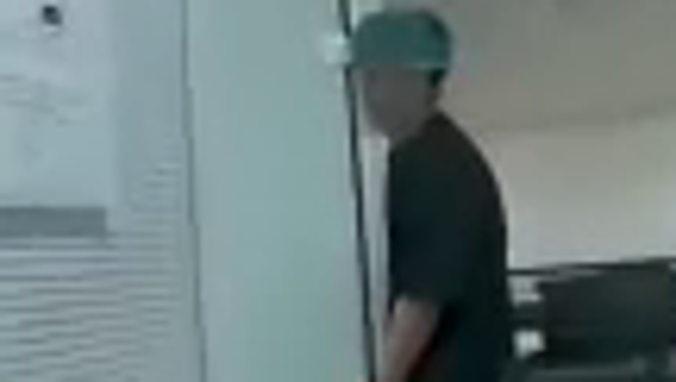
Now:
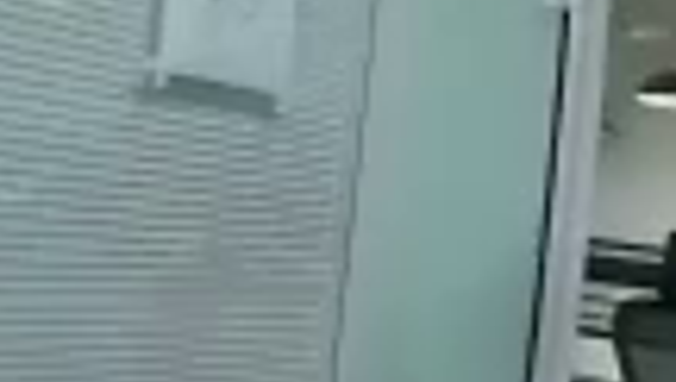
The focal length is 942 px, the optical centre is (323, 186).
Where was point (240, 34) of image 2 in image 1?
[60, 146]
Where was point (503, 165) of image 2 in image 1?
[320, 251]
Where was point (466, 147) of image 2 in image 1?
[281, 224]
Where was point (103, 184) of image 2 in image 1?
out of view
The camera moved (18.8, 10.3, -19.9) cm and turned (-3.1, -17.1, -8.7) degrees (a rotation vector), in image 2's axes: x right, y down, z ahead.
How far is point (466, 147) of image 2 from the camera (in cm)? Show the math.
In image 1: (281, 224)
Lens distortion: small
With the camera's turn undone = (281, 224) rotated by (3.1, 17.1, 8.7) degrees = (565, 188)
Shift in x = 565 − 466 = 99 px
Pixels from centre = 565 − 323 = 242 px
Depth = (focal length × move right − pixels from centre × move ahead) / shift = (942 × 18.8 − 242 × (-19.9)) / 99 = (17709.6 − (-4815.8)) / 99 = 22525.4 / 99 = 227.5 cm
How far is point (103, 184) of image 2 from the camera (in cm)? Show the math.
In image 1: out of view, so can't triangulate
Depth by eye ≈ 144.9 cm
